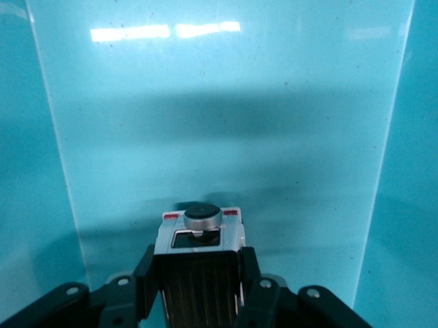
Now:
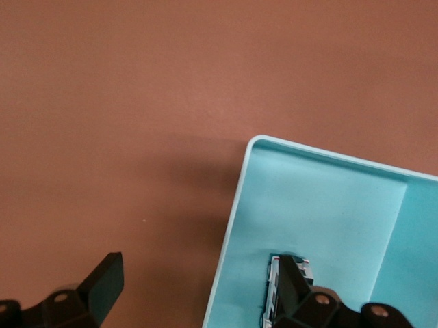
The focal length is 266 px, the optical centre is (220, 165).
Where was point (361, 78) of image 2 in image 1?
out of view
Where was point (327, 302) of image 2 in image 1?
on the gripper
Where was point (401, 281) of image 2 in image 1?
[424, 196]
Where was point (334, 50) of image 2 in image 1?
out of view
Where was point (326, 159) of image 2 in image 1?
out of view
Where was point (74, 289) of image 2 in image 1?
on the gripper
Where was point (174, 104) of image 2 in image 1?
out of view
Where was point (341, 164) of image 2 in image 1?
out of view
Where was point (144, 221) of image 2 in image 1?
out of view
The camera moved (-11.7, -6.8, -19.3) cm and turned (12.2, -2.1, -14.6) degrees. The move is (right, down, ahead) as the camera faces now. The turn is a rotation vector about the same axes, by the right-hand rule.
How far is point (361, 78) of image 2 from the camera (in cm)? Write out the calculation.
Match in image 1: out of view, so can't triangulate
Estimated depth: about 34.6 cm
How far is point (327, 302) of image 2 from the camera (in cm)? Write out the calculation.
Match in image 1: it moves with the camera, so can't triangulate
Estimated depth: about 10.2 cm
